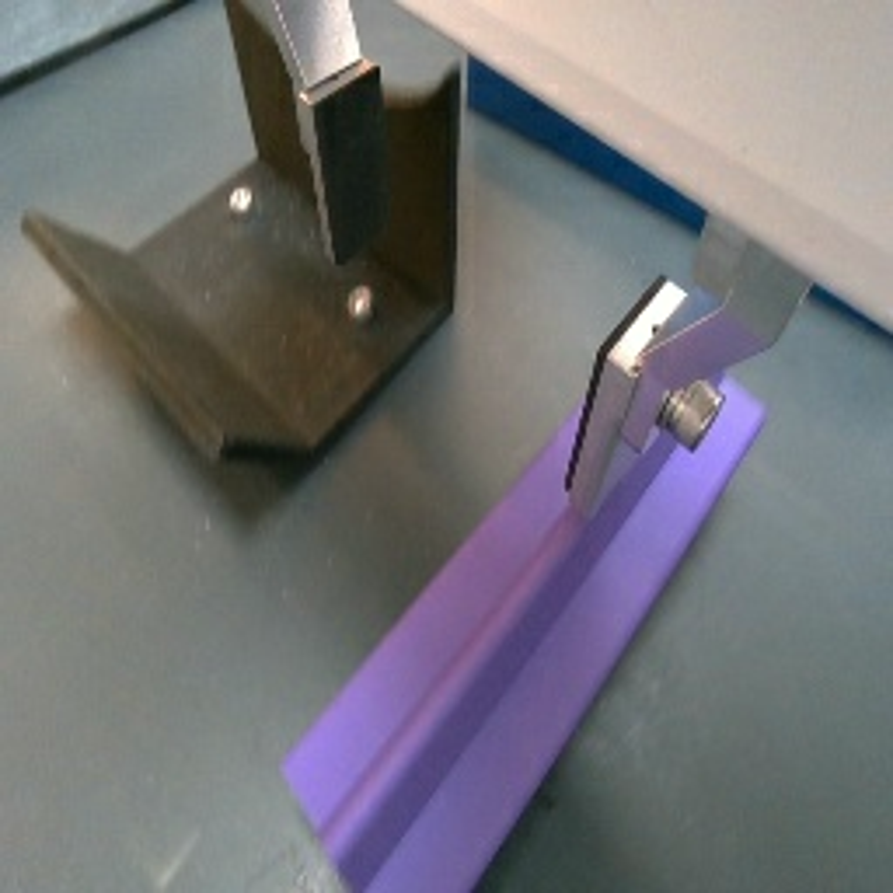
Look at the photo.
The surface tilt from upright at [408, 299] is 89°.
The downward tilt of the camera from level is 54°.
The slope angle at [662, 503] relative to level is 1°.
